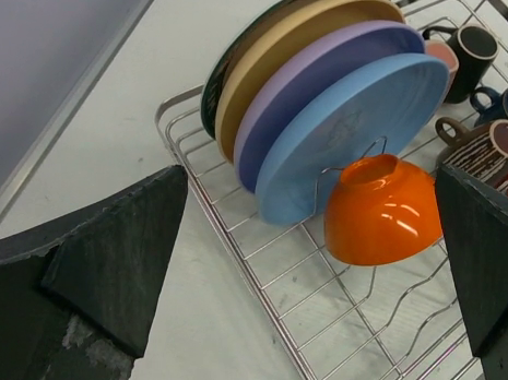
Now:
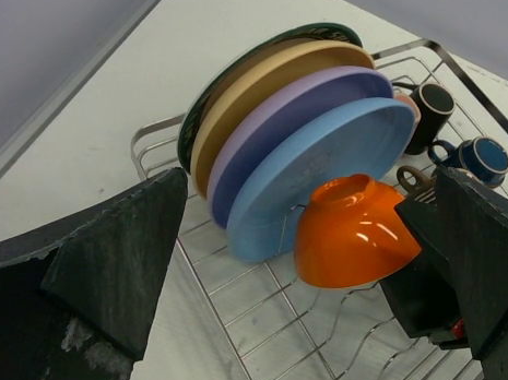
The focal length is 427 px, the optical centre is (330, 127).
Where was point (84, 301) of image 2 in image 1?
on the gripper
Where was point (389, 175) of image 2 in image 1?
[427, 127]
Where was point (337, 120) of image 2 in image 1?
[357, 84]
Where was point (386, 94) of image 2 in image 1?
[416, 48]
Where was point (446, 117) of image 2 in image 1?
[489, 61]
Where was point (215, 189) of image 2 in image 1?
[240, 158]
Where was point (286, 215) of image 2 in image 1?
[318, 178]
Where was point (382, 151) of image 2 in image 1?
[416, 106]
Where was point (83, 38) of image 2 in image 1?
[111, 7]
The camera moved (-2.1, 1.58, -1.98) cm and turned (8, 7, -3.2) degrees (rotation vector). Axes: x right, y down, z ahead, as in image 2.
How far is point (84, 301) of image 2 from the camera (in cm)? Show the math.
Same point in image 1: it moves with the camera, so can't triangulate
Estimated depth ~ 8.6 cm
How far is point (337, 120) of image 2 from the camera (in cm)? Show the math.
Same point in image 1: (357, 84)
Lens distortion: small
Corrected for the turn = (357, 84) rotated by (-8, -7, 3.2) degrees = (305, 144)
Shift in x = 305 - 337 = -32 px
Pixels from centre = 305 - 330 = -25 px
Depth = (focal length * move right - pixels from centre * move ahead) / shift = (427 * (-2.1) - (-25) * (-1.98)) / (-32) = (-896.7 - 49.5) / (-32) = -946.2 / (-32) = 29.6 cm
